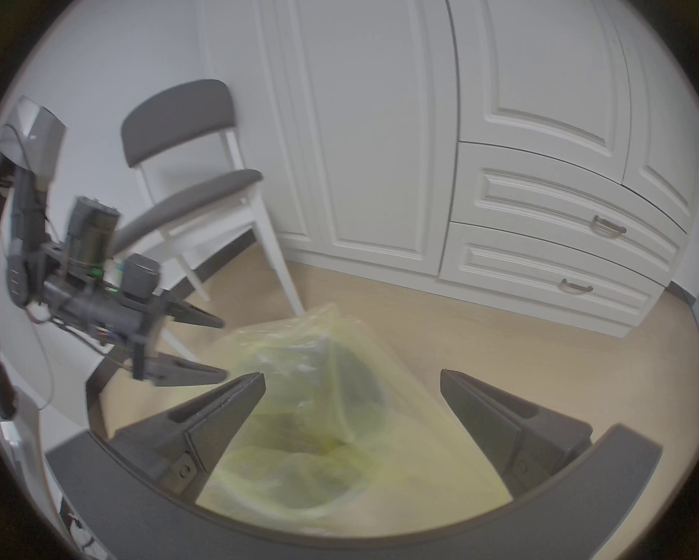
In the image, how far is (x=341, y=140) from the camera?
41.2 cm

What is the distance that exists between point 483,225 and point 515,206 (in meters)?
0.09

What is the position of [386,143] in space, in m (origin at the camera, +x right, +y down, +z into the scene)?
(0.085, -0.307, 0.375)

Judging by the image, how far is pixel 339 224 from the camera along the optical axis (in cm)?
59.0

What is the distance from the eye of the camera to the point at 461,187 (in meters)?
0.36

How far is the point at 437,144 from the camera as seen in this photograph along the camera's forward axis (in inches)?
12.92

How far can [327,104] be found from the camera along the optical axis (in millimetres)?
359

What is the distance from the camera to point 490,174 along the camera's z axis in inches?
12.26

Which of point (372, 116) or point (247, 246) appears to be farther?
point (247, 246)

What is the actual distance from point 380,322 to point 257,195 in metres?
0.45

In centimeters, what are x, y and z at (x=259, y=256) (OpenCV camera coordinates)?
(-46.5, -11.9, 93.7)

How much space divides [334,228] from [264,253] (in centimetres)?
52.0

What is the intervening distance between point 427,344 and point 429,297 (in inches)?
6.92

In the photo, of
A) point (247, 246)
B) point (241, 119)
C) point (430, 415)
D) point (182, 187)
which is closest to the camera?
point (430, 415)

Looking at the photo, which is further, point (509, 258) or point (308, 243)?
point (308, 243)

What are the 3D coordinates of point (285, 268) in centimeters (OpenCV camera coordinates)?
(-15.3, -2.8, 44.9)

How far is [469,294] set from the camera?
53.6cm

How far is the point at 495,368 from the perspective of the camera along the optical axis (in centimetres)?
38.7

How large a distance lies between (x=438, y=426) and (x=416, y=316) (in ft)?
1.00

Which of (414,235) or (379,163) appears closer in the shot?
(379,163)

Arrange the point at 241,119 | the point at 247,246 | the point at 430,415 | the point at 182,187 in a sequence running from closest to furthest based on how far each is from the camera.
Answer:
the point at 430,415 → the point at 241,119 → the point at 182,187 → the point at 247,246

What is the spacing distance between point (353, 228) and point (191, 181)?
2.549 feet

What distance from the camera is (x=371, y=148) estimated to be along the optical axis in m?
0.40
